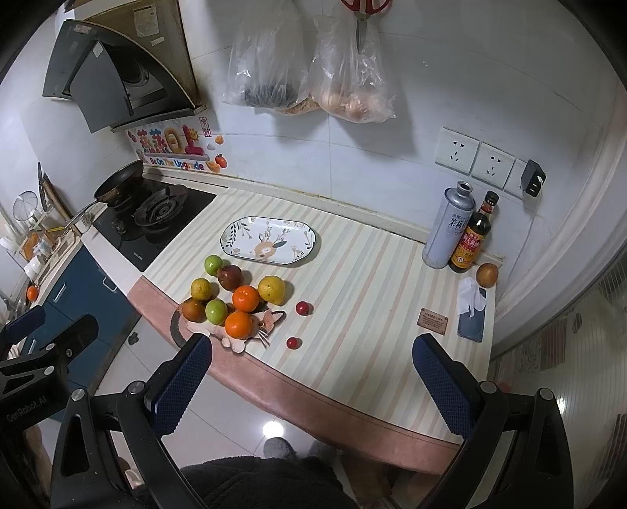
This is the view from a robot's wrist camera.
I'd like the distance from the camera to point (385, 455). Tell me briefly.
Point (385, 455) appears at a camera distance of 0.330 m.
I'd like the distance from the camera to point (297, 255). Tell me briefly.
Point (297, 255) appears at a camera distance of 0.613 m.
I'd like the distance from the camera to point (424, 203). Tell me briefly.
Point (424, 203) appears at a camera distance of 0.543 m.
I'd like the distance from the camera to point (389, 340). Tell me briefly.
Point (389, 340) appears at a camera distance of 0.472 m.
I'd like the distance from the camera to point (253, 125). Tell me briefly.
Point (253, 125) appears at a camera distance of 0.593 m.
I'd like the distance from the camera to point (154, 363). Tell me briefly.
Point (154, 363) appears at a camera distance of 1.166 m.
Need depth of point (219, 184) from the camera. Tell me briefly.
Measured from the camera, point (219, 184) is 0.858 m away.
Distance from point (154, 363) to point (424, 203)? Tell me briefly.
The distance separating point (424, 203) and point (154, 363) is roughly 1.581 m.
